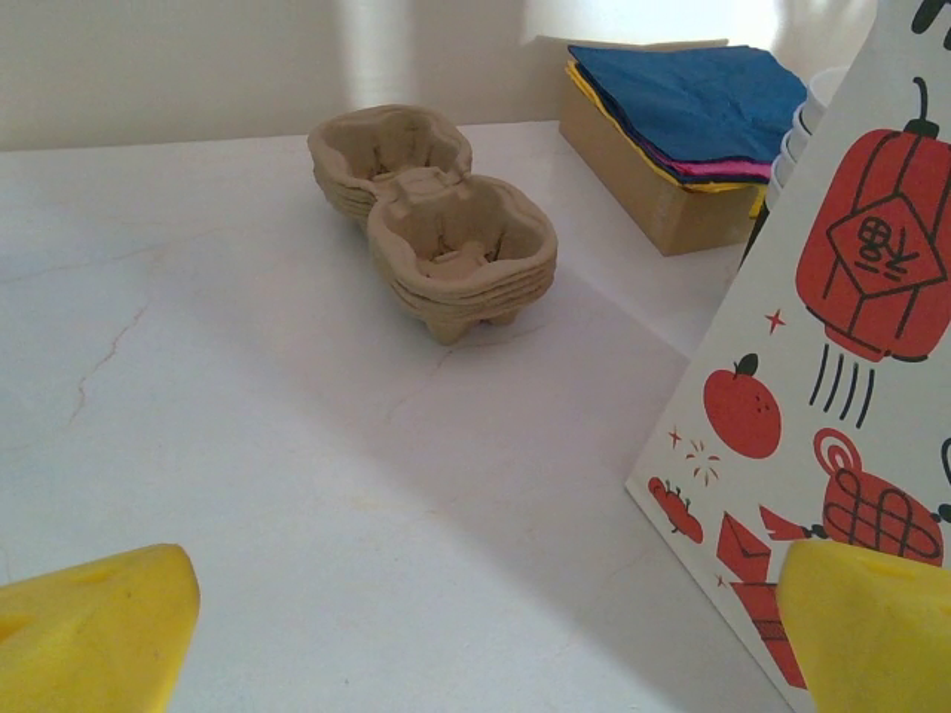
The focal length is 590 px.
Am I, at my fingertips, closer than 21 inches to the cardboard box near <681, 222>? yes
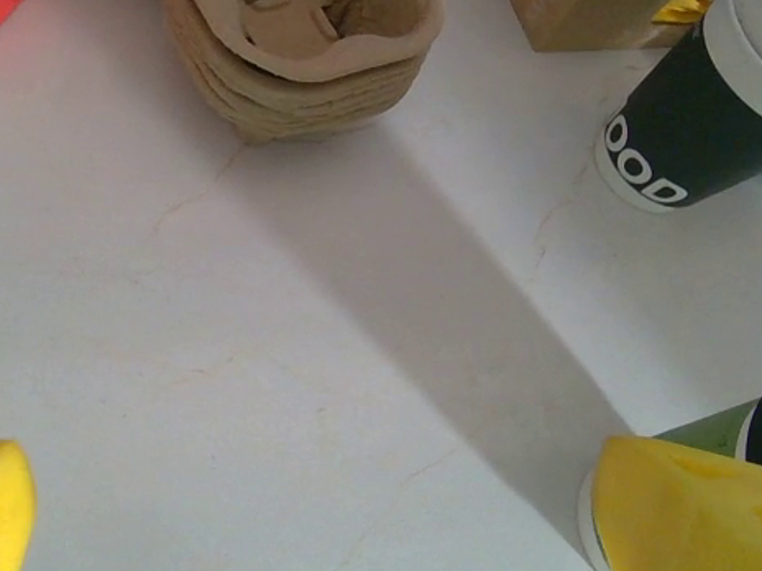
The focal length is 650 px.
Am I, at my fingertips, closer than 29 inches to the cardboard box near <569, 10>? yes
